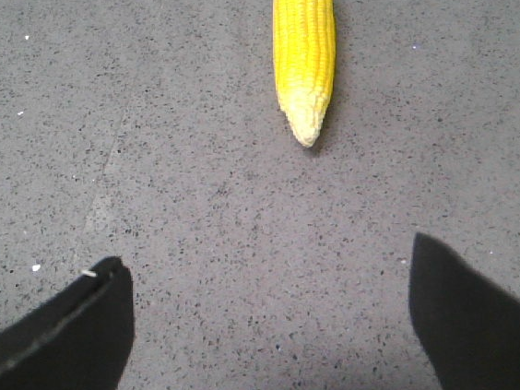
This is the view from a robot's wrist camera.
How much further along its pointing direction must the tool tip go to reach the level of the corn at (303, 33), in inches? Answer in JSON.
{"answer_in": 9.5}
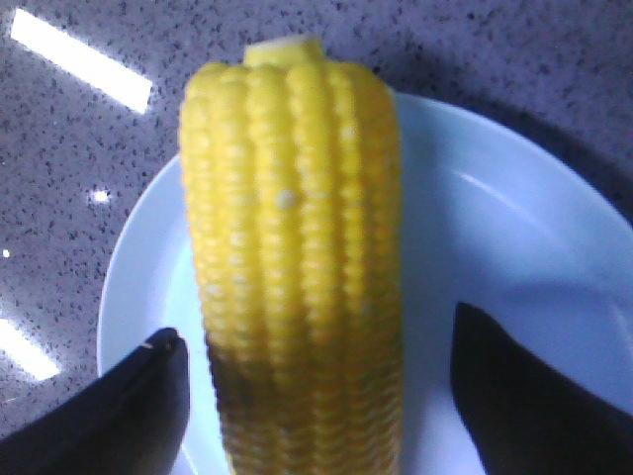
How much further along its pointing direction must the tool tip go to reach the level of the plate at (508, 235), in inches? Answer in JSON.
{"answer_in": 1.0}
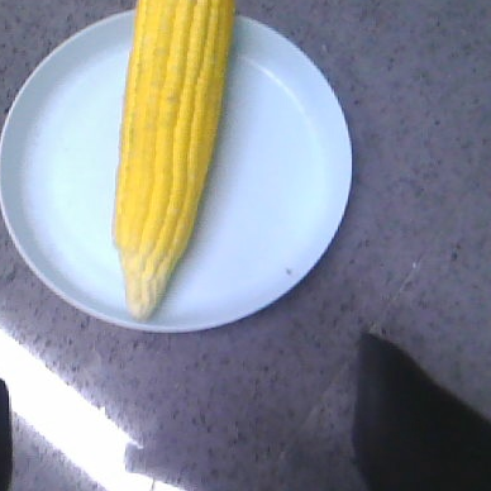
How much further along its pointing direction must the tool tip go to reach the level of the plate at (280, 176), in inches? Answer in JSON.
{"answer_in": 9.0}
